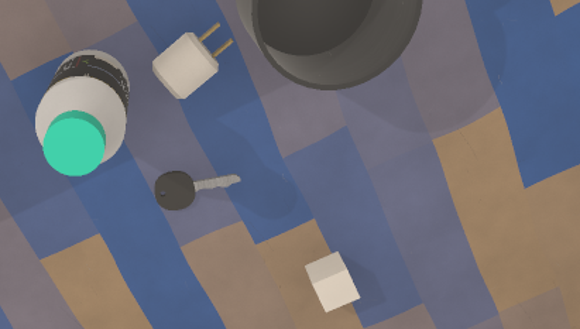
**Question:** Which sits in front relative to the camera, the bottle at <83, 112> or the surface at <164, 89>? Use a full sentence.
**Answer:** Of the bottle at <83, 112> and the surface at <164, 89>, the camera is closer to the bottle at <83, 112>.

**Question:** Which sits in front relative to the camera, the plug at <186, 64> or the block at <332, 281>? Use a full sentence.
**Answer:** Of the plug at <186, 64> and the block at <332, 281>, the camera is closer to the plug.

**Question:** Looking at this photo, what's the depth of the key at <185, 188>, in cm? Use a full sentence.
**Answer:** Seen from the camera, the key at <185, 188> lies at a depth of 46.6 centimeters.

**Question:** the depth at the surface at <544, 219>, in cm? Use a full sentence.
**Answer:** Along the camera's viewing axis, the surface at <544, 219> is 52.8 centimeters out.

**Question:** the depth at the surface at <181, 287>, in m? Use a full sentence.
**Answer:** The camera sees the surface at <181, 287> at a depth of 0.497 meters.

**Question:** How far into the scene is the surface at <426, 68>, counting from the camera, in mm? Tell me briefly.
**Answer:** The surface at <426, 68> is at a depth of 471 millimeters.

